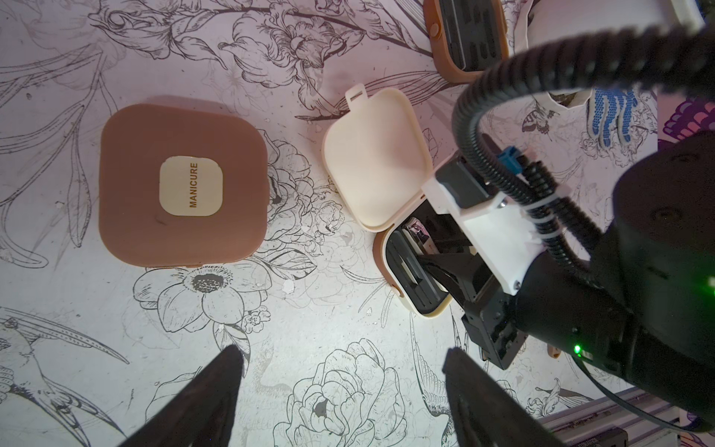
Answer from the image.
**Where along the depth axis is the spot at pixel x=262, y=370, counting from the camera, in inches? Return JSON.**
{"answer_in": 8.8}

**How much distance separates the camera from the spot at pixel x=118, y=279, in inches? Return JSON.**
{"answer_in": 7.5}

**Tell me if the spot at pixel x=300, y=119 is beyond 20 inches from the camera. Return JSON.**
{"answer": false}

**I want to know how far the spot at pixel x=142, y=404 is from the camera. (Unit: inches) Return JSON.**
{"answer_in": 7.6}

